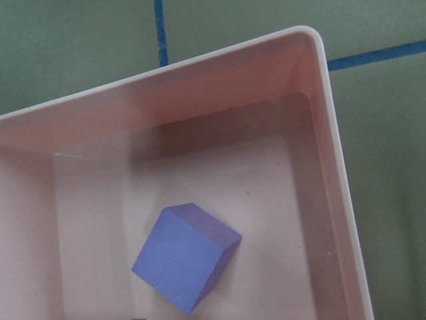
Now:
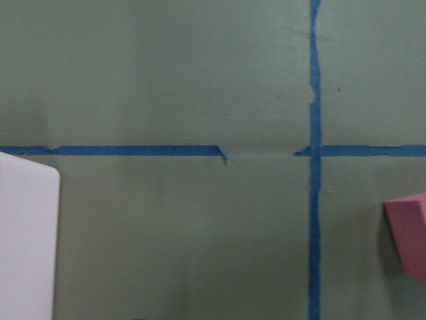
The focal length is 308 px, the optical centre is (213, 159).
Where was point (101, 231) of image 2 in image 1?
[374, 149]
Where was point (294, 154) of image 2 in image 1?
out of view
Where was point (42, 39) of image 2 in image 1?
out of view
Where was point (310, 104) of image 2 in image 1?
out of view
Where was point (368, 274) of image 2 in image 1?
out of view
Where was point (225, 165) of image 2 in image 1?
out of view
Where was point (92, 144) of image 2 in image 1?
[339, 57]
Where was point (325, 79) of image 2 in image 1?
out of view
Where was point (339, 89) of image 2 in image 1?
out of view
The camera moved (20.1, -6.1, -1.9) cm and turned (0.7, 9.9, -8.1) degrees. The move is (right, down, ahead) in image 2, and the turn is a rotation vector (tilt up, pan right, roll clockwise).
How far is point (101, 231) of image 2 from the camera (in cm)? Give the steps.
In image 1: (374, 149)
Lens distortion: small
With the camera's turn undone = (374, 149) rotated by (-0.7, -9.9, 8.1) degrees = (311, 171)
Disparity in x = 311 − 101 = 210 px
Pixels from centre = 311 − 213 = 98 px
Depth = (focal length × move right − pixels from centre × move ahead) / disparity = (308 × 20.1 − 98 × (-1.9)) / 210 = (6190.8 − (-186.2)) / 210 = 6377 / 210 = 30.4 cm
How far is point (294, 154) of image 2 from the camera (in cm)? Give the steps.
In image 1: out of view, so can't triangulate
Estimated depth ≈ 28.7 cm
